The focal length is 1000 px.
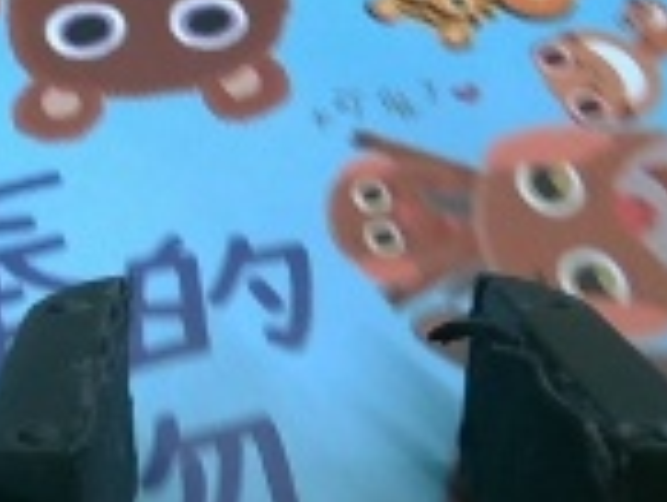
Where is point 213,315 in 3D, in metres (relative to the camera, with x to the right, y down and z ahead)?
(-0.015, 0.008, 0.121)

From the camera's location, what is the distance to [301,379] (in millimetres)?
116

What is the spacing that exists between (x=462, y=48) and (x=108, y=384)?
0.288 feet

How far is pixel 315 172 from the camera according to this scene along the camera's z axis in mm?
134

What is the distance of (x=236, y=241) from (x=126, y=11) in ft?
0.150

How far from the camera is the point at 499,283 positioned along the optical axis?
94mm

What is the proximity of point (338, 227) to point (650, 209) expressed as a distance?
4.0 centimetres

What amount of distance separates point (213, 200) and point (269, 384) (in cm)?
2.8

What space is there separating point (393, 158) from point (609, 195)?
2.8cm

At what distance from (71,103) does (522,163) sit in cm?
6.2

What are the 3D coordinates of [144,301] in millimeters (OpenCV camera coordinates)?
(-23, 6, 122)

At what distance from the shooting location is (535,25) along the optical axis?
0.151 meters

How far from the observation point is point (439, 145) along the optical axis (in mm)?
137

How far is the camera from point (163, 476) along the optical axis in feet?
0.357

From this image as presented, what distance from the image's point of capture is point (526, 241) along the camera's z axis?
0.129 m

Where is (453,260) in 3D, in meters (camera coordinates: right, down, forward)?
(0.014, 0.001, 0.127)

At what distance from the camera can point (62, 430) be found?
68 mm

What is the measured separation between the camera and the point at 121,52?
0.476 feet
